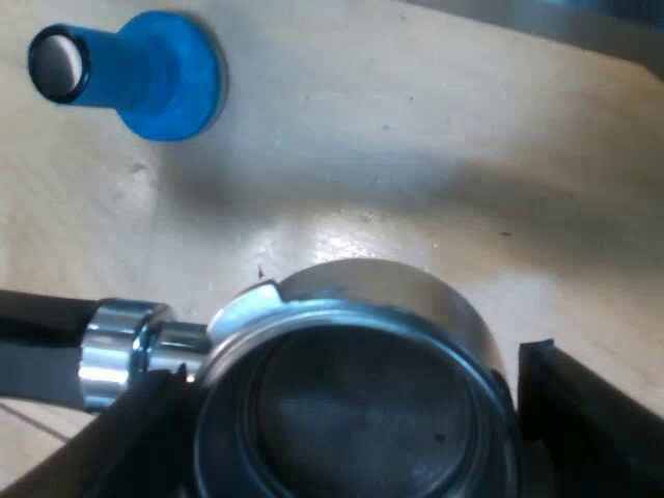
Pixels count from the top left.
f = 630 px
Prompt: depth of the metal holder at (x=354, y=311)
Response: 102 millimetres.

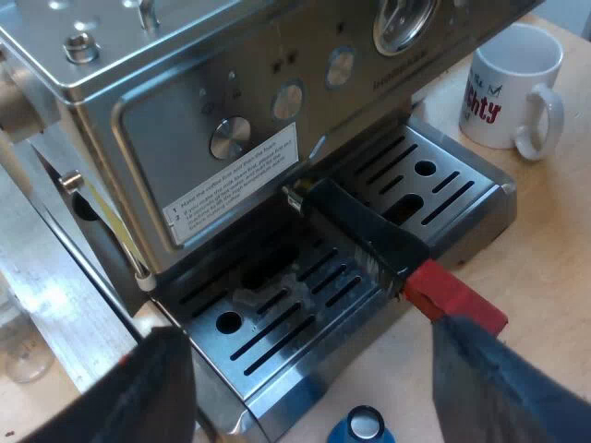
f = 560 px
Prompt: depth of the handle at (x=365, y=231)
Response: 285 millimetres.

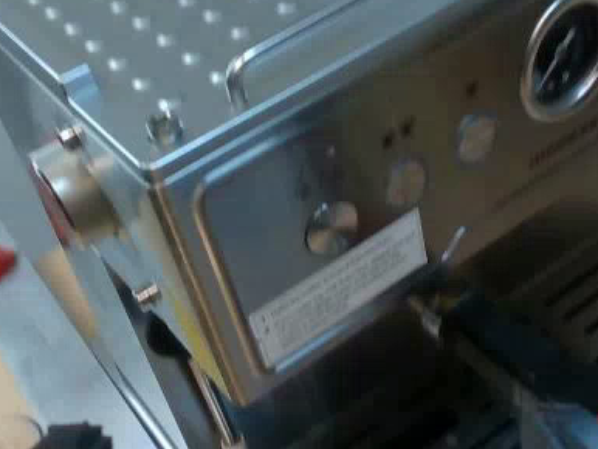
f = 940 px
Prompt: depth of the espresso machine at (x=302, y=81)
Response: 276 millimetres.

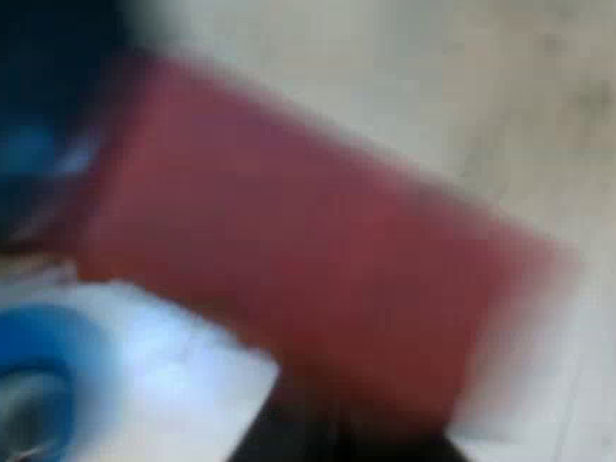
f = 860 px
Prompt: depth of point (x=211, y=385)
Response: 268 millimetres.

